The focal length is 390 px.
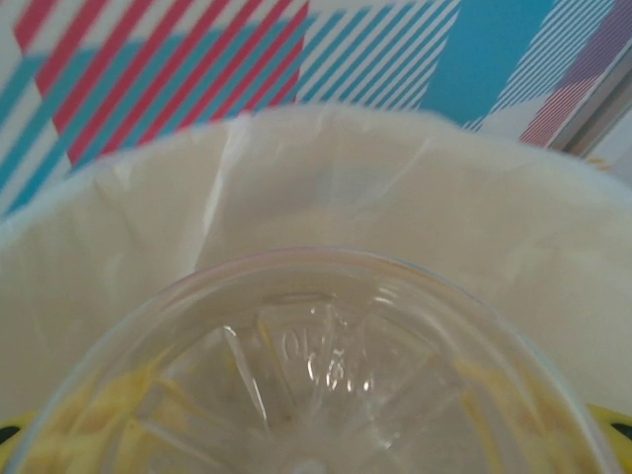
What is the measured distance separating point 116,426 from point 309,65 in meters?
0.135

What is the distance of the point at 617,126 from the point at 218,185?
443 mm

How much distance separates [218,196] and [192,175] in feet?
0.039

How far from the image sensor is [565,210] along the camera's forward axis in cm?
16.0

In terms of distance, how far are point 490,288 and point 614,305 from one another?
5.3 cm

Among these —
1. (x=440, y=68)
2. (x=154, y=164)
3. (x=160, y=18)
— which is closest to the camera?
(x=160, y=18)

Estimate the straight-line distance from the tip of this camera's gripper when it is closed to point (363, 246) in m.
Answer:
0.115

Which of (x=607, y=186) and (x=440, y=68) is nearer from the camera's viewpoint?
(x=607, y=186)

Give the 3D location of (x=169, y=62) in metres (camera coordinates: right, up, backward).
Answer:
(-0.043, 0.054, -0.118)

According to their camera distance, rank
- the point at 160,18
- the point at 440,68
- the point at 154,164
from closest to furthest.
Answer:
the point at 160,18 < the point at 154,164 < the point at 440,68

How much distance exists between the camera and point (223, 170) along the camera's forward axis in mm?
138

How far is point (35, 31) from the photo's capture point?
93 millimetres

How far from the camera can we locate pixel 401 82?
0.193 m

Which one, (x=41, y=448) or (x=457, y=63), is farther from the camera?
(x=457, y=63)

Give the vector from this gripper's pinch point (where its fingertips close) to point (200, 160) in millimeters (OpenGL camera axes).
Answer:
(-40, 63, -45)

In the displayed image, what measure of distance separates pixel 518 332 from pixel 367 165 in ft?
0.416

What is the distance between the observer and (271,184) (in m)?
0.151

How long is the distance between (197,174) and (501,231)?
0.137 m

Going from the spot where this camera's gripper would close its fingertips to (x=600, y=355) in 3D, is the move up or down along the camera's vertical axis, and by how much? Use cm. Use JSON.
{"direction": "down", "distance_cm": 1.9}

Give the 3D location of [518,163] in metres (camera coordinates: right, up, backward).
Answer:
(0.086, 0.031, -0.158)

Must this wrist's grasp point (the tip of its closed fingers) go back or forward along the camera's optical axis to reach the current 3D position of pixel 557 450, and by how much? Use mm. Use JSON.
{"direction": "back", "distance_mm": 35}

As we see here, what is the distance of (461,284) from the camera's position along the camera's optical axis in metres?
0.209

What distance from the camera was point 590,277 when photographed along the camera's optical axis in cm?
17.0

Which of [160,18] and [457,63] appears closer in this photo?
[160,18]

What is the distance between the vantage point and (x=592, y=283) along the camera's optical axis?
17.0 cm

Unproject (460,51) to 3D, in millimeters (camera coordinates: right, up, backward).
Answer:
(79, 98, -202)

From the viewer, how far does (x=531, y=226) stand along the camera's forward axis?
0.562ft
